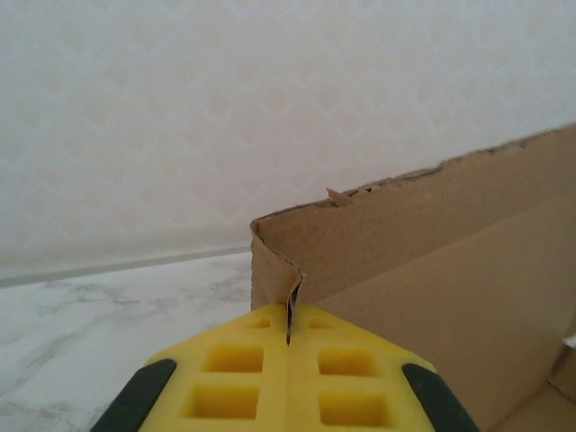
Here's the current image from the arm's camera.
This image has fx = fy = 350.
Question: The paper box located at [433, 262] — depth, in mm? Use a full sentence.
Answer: From the lens, the paper box located at [433, 262] is about 148 mm away.

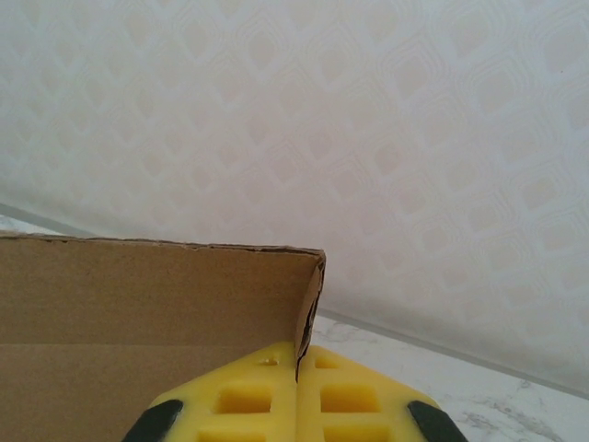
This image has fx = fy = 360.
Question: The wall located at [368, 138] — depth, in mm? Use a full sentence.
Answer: From the lens, the wall located at [368, 138] is about 322 mm away.

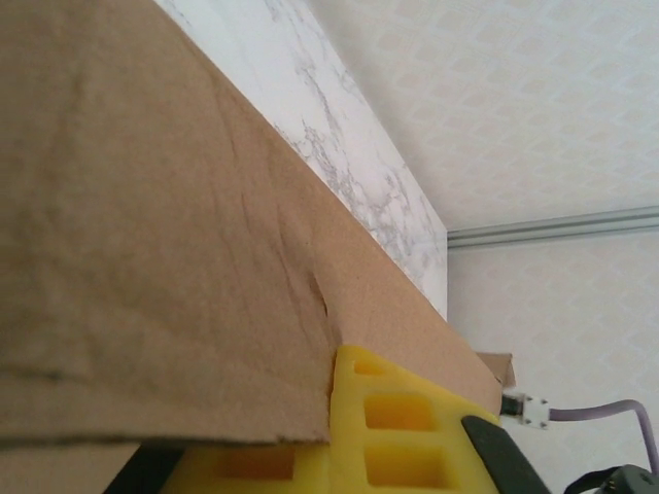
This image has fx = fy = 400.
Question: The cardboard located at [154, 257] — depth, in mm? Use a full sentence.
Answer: From the lens, the cardboard located at [154, 257] is about 55 mm away.

